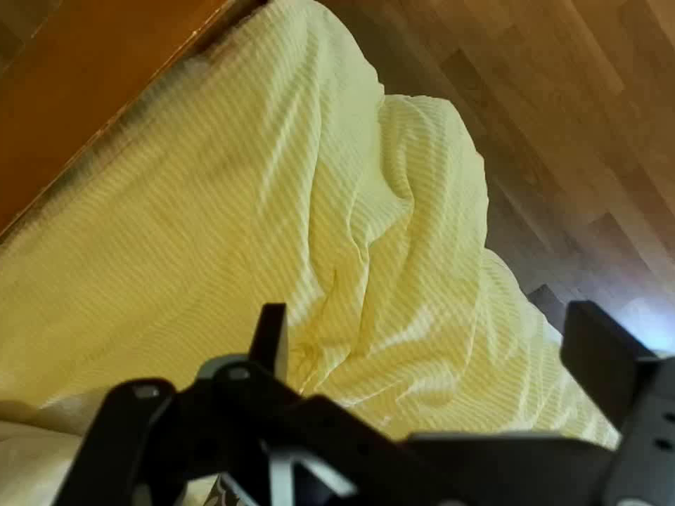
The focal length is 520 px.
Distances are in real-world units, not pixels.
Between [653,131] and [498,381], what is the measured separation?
967mm

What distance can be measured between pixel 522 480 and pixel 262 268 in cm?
39.2

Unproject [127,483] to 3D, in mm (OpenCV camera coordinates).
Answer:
(-34, 37, 82)

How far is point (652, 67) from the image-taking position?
1.156 m

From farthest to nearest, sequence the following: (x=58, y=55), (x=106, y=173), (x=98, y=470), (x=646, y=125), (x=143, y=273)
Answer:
(x=646, y=125)
(x=143, y=273)
(x=106, y=173)
(x=58, y=55)
(x=98, y=470)

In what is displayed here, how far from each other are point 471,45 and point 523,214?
439 mm

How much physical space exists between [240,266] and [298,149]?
11.8cm

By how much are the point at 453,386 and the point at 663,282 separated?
45.42 inches

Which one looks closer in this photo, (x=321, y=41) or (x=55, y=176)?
(x=55, y=176)

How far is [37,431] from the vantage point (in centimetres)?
55.6

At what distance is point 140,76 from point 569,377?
0.585 meters

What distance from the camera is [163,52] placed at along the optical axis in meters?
0.366

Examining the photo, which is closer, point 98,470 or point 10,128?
point 98,470

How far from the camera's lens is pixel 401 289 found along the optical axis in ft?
1.624

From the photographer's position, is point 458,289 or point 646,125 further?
point 646,125

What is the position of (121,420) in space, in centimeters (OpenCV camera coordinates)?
(-4.2, 3.2, 9.9)

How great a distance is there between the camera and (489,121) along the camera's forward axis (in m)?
1.225

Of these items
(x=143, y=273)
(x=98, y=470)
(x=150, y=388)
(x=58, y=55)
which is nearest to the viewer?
(x=98, y=470)

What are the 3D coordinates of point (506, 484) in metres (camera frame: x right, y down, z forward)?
(0.027, 0.038, 0.084)

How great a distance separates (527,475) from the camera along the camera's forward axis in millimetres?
86

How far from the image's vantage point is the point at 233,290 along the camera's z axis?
48.5 centimetres

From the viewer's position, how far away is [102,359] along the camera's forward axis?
54.7 centimetres

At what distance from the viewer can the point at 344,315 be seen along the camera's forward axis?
484 mm
